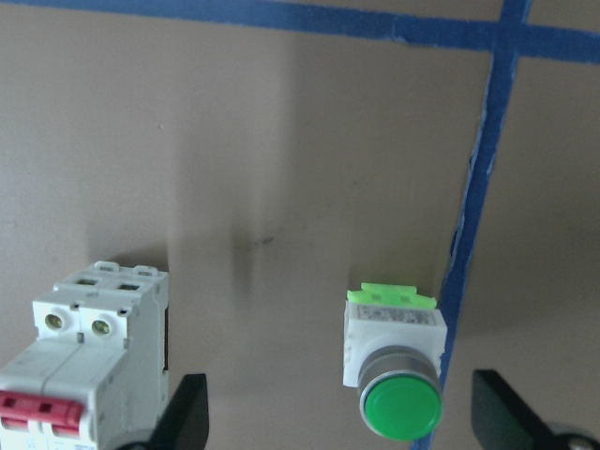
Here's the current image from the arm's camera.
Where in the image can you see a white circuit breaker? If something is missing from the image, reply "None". (x=79, y=355)
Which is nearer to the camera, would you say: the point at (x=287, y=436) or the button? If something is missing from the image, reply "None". button
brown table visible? Yes.
